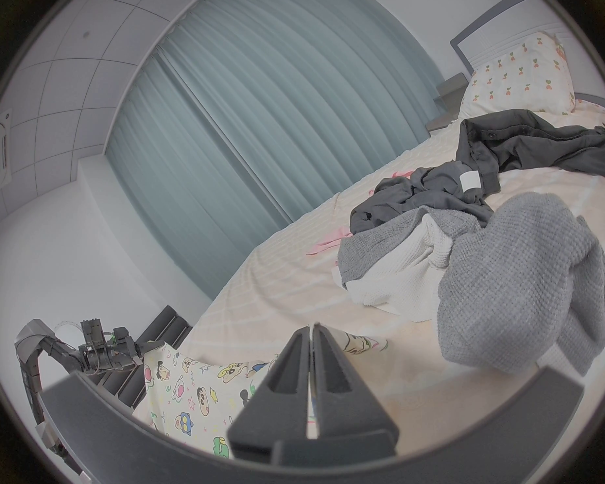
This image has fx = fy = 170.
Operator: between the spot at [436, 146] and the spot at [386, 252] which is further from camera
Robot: It's the spot at [436, 146].
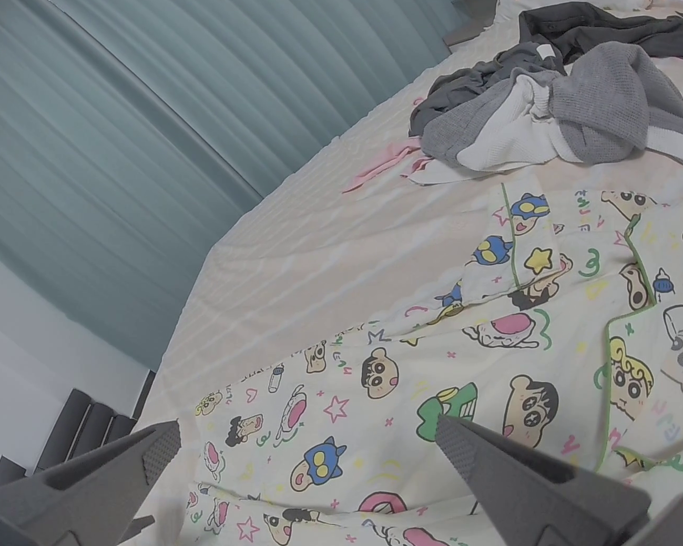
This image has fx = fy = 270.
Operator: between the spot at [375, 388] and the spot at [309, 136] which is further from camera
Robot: It's the spot at [309, 136].
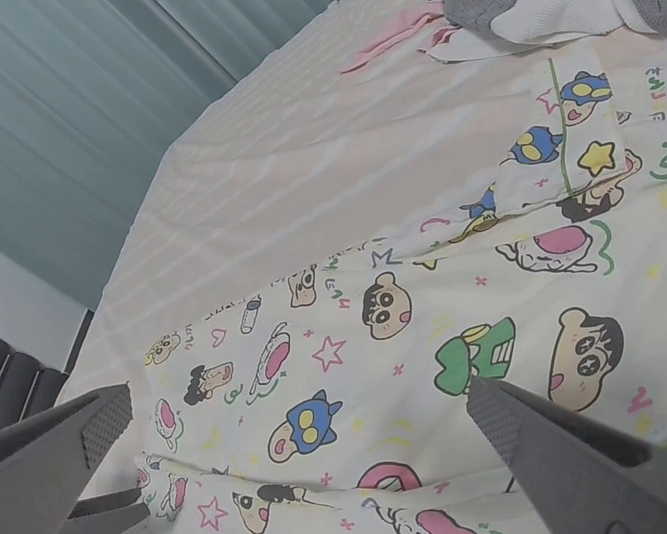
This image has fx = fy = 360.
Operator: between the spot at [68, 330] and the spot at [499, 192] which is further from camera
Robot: It's the spot at [68, 330].
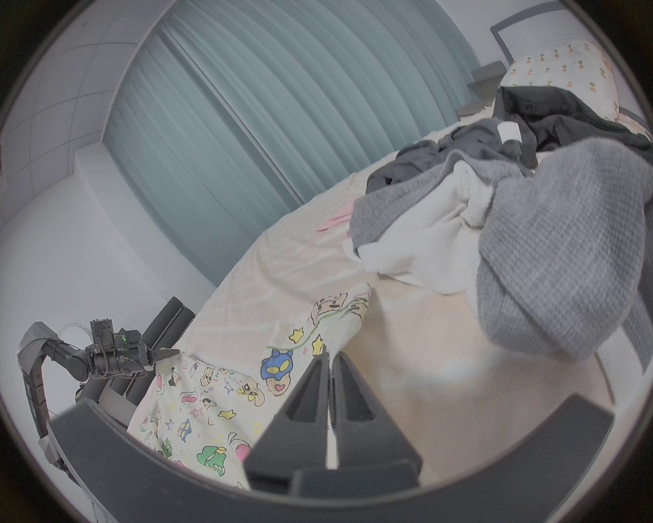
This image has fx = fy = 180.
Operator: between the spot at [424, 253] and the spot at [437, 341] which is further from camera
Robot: It's the spot at [424, 253].
